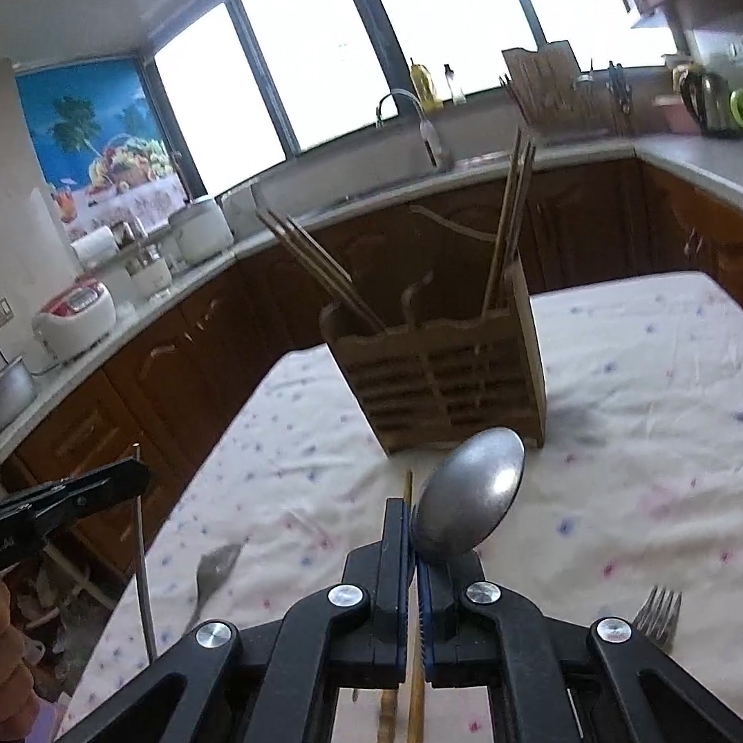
Measure the straight-line distance from the fork @ x=656, y=620 to the wooden holder @ x=429, y=383. [inches]
7.9
What does the spoon @ x=471, y=488 measure across? [inches]
0.7
Give an estimate of the overall length of the spoon @ x=471, y=488. [inches]
1.4
